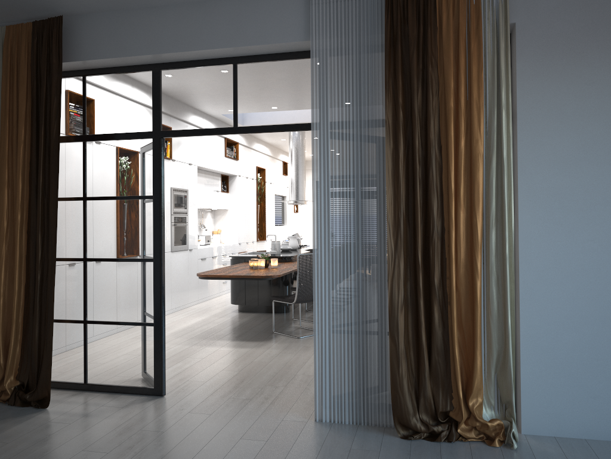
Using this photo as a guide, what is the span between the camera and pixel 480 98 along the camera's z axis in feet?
11.3

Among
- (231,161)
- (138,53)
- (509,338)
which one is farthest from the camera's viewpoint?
(231,161)

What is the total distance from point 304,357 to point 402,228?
2522 mm

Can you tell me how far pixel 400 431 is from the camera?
11.2ft

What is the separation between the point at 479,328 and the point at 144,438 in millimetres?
2276

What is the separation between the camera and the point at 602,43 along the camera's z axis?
133 inches

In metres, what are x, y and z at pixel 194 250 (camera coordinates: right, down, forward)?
(-1.90, 0.59, 9.06)

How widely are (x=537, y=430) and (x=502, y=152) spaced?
1.82 meters

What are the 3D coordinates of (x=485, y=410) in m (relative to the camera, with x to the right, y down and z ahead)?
(1.17, 1.27, 3.45)

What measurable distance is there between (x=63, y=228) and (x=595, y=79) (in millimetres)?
4195

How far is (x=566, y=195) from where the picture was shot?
11.2 ft

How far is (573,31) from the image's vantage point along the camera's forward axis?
342cm

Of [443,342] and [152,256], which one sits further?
[152,256]

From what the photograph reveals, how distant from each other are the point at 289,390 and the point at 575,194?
2648mm

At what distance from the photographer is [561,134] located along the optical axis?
3.42 m

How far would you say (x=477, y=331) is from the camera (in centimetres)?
336

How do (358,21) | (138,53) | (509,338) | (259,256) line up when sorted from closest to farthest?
(509,338) → (358,21) → (138,53) → (259,256)

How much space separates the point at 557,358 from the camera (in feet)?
11.2

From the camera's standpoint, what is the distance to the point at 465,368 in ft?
11.3

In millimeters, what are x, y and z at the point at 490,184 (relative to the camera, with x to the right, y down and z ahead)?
(1202, -203, 3443)

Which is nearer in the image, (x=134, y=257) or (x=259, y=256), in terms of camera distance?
(x=134, y=257)

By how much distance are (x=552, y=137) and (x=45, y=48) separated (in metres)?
3.83
